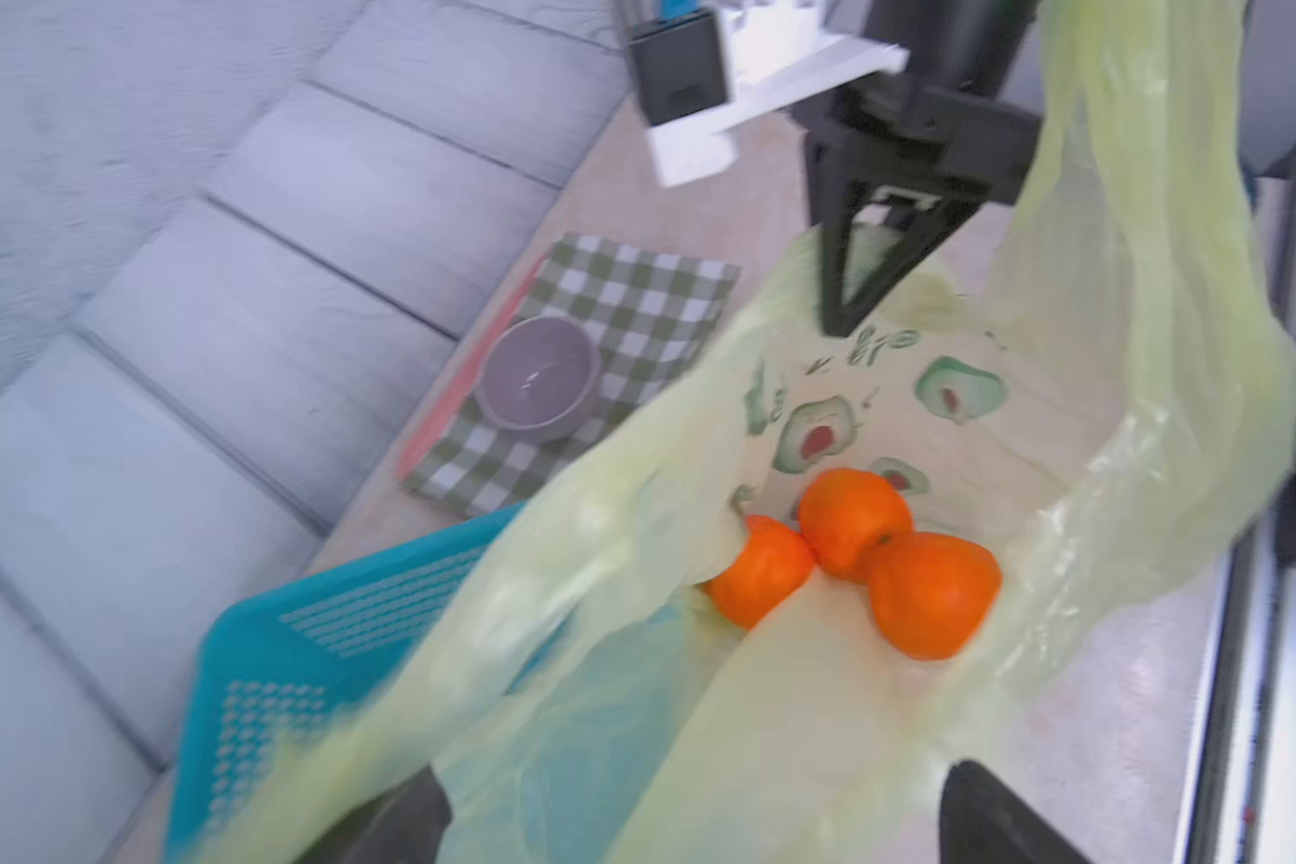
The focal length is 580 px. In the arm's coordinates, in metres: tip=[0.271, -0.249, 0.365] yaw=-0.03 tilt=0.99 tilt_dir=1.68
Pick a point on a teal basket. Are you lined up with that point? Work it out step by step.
Teal basket: at (301, 648)
Where the gripper would land, going straight down: (781, 789)
Offset right in the picture ≈ -0.343 m
Offset up in the picture ≈ 0.088 m
Picture right, in the arm's axes = (cos(yaw), sin(yaw)) = (cos(-0.03), sin(-0.03)) = (1.000, -0.030)
Picture up, in the arm's axes = (-sin(yaw), cos(yaw)) = (0.030, 1.000)
Move = offset right * picture right + offset up * picture up = -0.343 * (1.000, -0.030) + 0.088 * (0.030, 1.000) = (-0.340, 0.098) m
New position = tip + move = (0.271, -0.249) + (-0.340, 0.098) = (-0.069, -0.151) m
Length of the move = sqrt((-0.340)^2 + 0.098^2) = 0.354 m
Lined up (within 0.02 m)? 0.354 >= 0.02, so no
